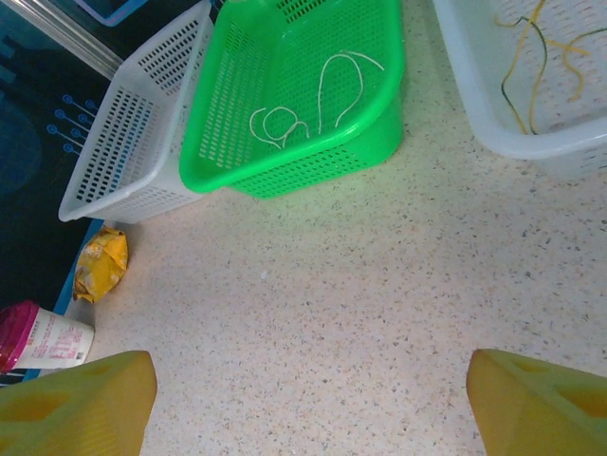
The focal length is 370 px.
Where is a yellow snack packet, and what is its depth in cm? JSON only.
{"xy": [104, 256], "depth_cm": 56.4}
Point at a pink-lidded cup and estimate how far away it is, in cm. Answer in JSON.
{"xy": [39, 339], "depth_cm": 49.3}
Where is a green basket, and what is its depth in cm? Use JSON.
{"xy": [270, 47], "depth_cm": 57.2}
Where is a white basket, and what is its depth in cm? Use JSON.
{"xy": [150, 123], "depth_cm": 71.0}
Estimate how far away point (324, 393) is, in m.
0.314
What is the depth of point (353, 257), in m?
0.353
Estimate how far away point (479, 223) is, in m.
0.297
